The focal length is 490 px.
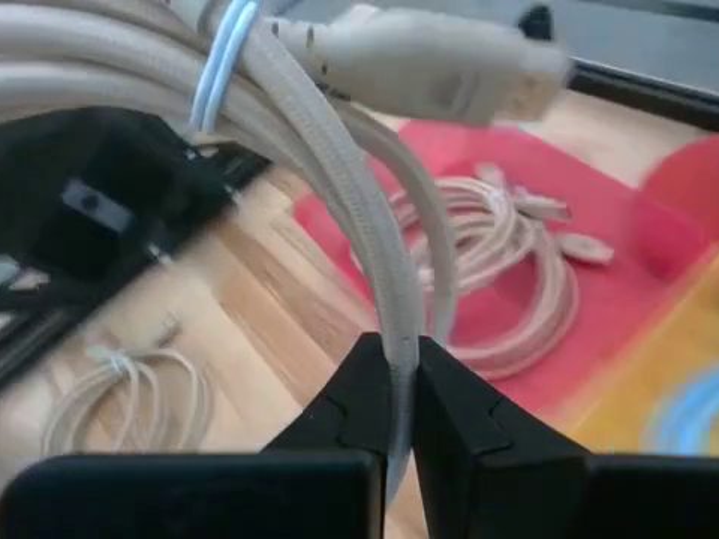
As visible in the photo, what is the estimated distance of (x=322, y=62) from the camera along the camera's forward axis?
93mm

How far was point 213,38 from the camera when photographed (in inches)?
3.09

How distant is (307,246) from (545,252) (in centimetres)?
22.7

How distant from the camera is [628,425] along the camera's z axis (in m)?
0.296

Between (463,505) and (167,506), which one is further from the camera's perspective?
(463,505)

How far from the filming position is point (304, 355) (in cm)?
41.7

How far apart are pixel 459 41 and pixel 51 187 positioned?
0.132 metres

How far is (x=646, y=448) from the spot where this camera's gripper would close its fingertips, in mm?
255

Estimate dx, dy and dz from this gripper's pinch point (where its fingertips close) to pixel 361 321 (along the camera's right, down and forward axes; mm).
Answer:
(-7, 25, 308)

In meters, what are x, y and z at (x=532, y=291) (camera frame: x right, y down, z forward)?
(0.134, 0.017, 0.380)

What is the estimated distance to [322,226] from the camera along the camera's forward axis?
1.423 ft

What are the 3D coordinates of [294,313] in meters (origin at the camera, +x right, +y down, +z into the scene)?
(-0.060, 0.041, 0.446)

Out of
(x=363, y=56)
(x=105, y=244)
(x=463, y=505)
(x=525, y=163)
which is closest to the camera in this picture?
(x=463, y=505)

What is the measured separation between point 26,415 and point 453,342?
17.11 inches

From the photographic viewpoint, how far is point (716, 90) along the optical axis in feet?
1.384

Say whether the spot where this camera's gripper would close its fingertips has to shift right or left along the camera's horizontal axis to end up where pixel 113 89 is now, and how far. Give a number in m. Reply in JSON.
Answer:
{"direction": "left", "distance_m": 0.051}

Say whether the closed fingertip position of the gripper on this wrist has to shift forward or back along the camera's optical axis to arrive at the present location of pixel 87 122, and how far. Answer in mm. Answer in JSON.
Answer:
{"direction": "forward", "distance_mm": 45}

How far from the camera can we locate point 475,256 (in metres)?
0.350

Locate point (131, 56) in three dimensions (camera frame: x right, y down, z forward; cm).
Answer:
(-3.7, -3.5, 7.8)

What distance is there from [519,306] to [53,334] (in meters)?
0.485

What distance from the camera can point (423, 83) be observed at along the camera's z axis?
95 millimetres

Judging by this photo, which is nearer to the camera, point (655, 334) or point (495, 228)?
point (655, 334)

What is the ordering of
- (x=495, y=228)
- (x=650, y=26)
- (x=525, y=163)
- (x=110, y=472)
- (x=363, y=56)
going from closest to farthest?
1. (x=110, y=472)
2. (x=363, y=56)
3. (x=495, y=228)
4. (x=525, y=163)
5. (x=650, y=26)

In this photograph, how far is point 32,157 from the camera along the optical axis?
14.3 centimetres

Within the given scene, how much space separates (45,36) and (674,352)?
1.134ft

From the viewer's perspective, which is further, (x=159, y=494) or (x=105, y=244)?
(x=105, y=244)

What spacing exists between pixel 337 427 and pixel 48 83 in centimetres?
7.4
